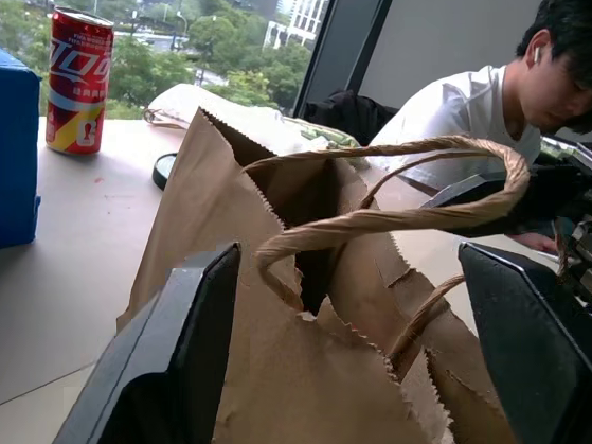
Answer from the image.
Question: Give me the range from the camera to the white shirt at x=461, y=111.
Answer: 88.3 centimeters

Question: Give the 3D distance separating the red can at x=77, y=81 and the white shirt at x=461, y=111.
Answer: 72.7 centimeters

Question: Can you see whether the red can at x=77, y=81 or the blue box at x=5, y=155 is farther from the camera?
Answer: the red can

